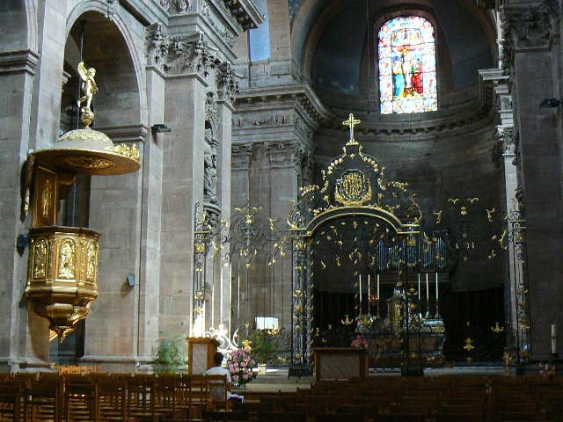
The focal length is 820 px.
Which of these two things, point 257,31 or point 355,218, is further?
point 257,31

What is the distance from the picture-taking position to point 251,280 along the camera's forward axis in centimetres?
2984

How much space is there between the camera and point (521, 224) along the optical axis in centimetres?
1884

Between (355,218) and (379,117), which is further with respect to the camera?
(379,117)

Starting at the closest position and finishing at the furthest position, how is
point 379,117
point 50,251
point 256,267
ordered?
point 50,251 → point 256,267 → point 379,117

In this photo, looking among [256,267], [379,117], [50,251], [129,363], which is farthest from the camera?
[379,117]

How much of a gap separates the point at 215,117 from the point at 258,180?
352 inches

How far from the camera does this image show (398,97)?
3631 centimetres

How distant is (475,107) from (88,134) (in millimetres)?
22455

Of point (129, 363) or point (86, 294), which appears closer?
point (86, 294)

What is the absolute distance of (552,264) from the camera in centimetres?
1783

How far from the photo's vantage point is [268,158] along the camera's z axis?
1212 inches

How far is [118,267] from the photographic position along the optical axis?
59.8 feet

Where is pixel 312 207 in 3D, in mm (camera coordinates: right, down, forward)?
(1138, -144, 29984)

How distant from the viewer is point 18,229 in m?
13.6

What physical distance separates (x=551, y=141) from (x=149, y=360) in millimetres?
10193

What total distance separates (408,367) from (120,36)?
390 inches

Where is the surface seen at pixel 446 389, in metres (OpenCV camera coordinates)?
(1.94, 2.11, 9.69)

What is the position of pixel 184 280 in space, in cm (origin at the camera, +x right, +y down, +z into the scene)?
(-226, 163, 1912)

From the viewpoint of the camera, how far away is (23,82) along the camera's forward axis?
14.1 metres

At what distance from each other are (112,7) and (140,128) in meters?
2.75

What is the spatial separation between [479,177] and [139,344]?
64.2 feet

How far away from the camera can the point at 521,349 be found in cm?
2008
